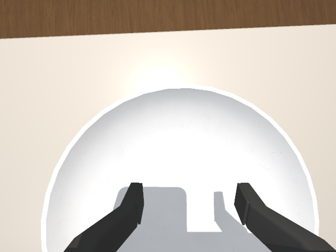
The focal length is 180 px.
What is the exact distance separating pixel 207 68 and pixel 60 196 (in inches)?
6.40

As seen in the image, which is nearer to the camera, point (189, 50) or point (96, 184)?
point (96, 184)

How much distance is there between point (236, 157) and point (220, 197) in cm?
3.9

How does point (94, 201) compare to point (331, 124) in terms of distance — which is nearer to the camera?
point (94, 201)

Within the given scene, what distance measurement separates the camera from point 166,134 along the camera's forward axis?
0.16 metres

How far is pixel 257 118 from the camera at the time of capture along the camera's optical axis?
13.3 centimetres

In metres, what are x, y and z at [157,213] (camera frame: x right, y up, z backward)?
(-0.009, -0.077, -0.157)

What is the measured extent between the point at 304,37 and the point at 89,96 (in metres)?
0.22

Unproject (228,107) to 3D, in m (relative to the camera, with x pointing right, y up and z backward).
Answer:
(0.047, 0.015, -0.137)

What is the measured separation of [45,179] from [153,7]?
1.13 meters

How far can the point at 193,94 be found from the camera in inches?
5.24

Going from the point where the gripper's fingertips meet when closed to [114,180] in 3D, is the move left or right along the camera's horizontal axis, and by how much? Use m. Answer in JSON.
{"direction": "left", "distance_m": 0.059}

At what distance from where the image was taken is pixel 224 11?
3.427 feet

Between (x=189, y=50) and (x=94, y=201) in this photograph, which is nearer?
(x=94, y=201)

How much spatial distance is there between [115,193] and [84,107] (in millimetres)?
83

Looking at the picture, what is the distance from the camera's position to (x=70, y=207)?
0.13 m

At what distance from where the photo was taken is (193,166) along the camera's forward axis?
16.2 cm

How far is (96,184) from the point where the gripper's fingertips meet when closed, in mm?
79

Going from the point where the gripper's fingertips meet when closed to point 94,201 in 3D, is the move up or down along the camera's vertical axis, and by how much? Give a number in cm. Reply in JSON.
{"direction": "down", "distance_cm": 1.9}

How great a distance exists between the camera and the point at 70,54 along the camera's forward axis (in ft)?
0.55

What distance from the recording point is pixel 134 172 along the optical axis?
158mm

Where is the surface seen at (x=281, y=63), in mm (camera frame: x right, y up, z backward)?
(113, 62, -178)

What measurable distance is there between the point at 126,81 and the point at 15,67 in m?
0.10

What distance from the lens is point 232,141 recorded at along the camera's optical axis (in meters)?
0.15

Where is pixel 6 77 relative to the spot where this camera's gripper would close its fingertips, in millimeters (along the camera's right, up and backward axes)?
(-161, 86, -53)
